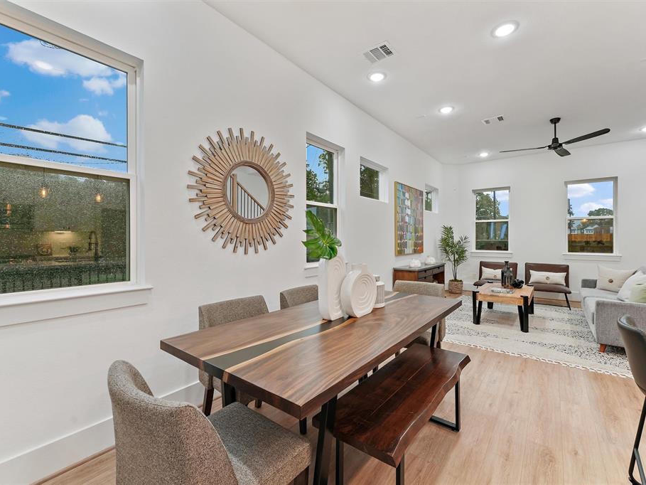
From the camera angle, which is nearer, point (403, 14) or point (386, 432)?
point (386, 432)

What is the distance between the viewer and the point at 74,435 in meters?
1.78

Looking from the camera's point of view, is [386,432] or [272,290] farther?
[272,290]

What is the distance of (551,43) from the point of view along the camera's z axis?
8.60 ft

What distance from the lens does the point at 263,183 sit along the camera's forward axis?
2.82 m

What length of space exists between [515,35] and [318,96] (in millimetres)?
1884

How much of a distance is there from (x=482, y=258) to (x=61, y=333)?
274 inches

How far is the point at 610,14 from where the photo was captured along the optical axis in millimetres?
2250

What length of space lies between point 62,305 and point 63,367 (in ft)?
1.09

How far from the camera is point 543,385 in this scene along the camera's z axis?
2.48 m

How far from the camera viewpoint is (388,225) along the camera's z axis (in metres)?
4.75

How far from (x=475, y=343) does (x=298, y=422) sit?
2.34 meters

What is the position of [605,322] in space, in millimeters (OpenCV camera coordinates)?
(2846, 806, 3017)

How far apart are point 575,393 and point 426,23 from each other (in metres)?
3.12

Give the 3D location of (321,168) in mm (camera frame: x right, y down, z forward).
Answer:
(-9, -874, 3701)

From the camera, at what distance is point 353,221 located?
4000 millimetres

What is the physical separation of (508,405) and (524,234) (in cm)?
503

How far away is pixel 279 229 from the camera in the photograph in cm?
295

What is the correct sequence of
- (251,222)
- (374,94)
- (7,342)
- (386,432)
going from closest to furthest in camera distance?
(386,432)
(7,342)
(251,222)
(374,94)

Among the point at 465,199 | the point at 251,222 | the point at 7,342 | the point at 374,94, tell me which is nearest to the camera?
the point at 7,342

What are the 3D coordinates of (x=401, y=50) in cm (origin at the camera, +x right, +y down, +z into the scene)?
(72, -174, 280)

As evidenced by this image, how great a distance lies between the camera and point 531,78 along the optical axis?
3.20 meters

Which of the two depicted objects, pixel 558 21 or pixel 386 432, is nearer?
pixel 386 432
